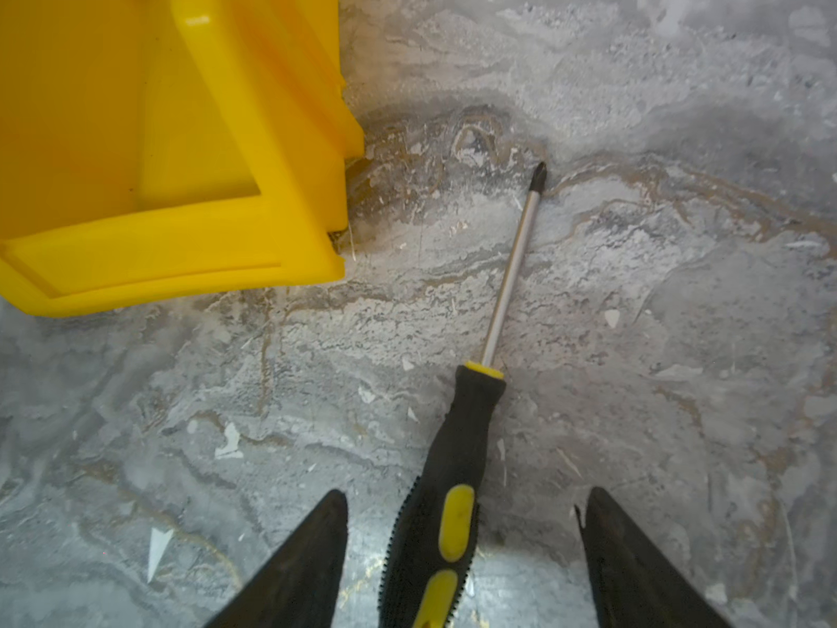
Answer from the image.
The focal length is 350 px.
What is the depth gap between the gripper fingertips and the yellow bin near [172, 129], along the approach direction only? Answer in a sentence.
In the gripper's forward direction, the gap from the tips to the yellow bin near [172, 129] measures 4.7 in.

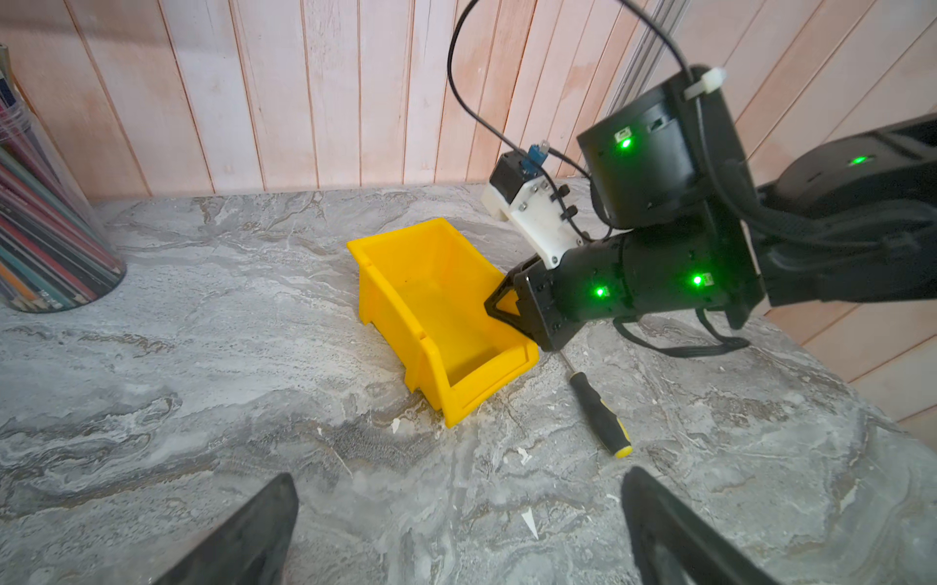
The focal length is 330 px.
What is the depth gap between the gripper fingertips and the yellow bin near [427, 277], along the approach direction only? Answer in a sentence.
In the gripper's forward direction, the gap from the tips to the yellow bin near [427, 277] measures 12.6 in.

